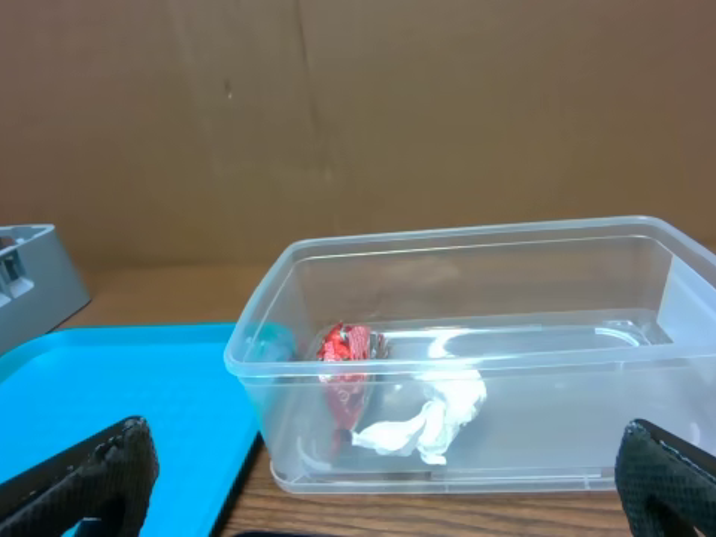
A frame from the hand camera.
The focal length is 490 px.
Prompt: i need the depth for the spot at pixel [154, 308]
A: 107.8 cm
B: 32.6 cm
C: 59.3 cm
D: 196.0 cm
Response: C: 59.3 cm

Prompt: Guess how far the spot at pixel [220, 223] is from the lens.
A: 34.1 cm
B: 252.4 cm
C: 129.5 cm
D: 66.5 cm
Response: D: 66.5 cm

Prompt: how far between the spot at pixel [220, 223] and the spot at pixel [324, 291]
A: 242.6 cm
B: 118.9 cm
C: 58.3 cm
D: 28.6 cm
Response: D: 28.6 cm

